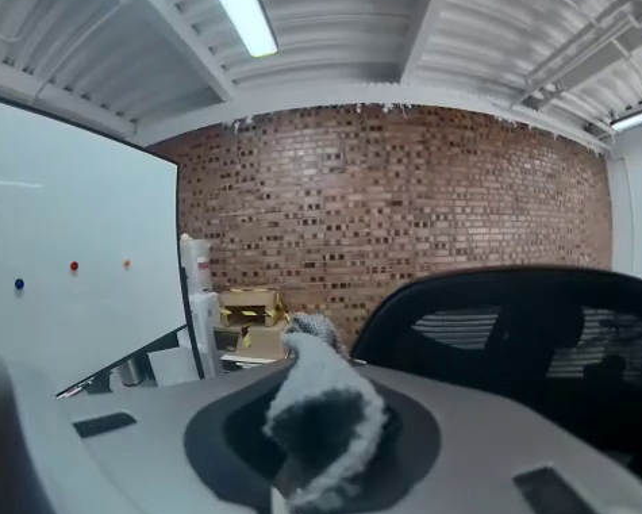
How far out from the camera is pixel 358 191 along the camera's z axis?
154.8 centimetres

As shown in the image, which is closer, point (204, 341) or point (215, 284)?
point (204, 341)

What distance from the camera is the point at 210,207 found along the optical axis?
65.46 inches

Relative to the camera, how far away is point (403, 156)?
1.49 metres

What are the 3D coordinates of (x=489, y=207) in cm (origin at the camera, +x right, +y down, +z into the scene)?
(148.1, -43.0, 145.3)

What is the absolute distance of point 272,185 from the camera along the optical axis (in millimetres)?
1600

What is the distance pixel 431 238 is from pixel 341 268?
78.0 cm

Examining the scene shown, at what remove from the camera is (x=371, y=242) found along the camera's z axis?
61.86 inches

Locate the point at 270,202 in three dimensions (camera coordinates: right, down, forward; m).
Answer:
(-0.413, -0.453, 1.611)

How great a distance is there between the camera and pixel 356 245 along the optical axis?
1583 mm

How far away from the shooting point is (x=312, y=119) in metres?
1.53

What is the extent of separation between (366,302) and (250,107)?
2024 millimetres

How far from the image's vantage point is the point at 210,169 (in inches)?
64.39

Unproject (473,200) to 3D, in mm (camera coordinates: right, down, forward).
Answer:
(1306, -478, 1465)

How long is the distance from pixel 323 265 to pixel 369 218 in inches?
20.65

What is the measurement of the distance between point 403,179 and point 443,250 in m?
0.67

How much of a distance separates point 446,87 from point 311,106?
1.31 meters

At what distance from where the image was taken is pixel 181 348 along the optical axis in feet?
4.63

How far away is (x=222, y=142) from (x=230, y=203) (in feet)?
1.97
